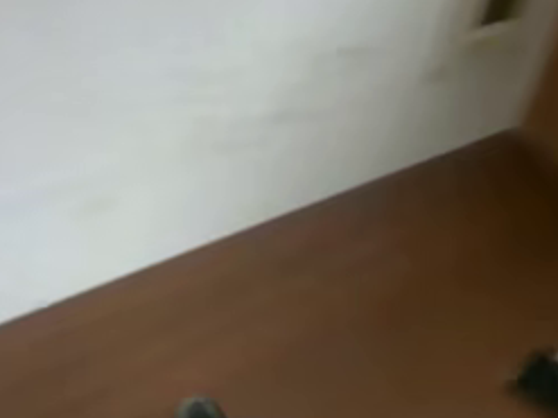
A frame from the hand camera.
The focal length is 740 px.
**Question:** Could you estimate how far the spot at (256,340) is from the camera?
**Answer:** about 67.5 centimetres

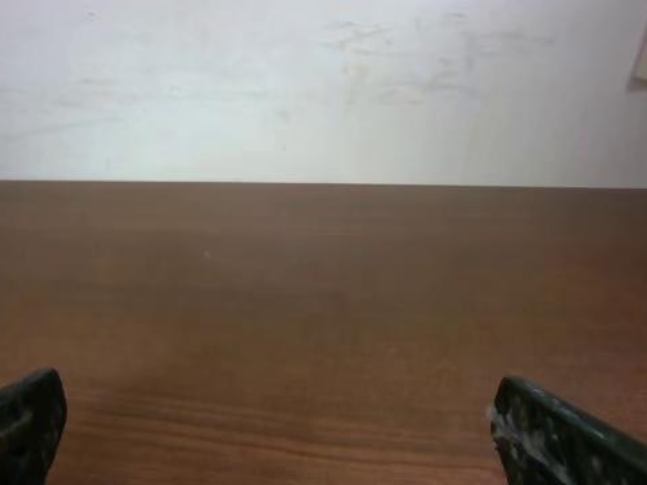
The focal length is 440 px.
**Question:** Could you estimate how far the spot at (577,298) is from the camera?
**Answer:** about 40.9 centimetres

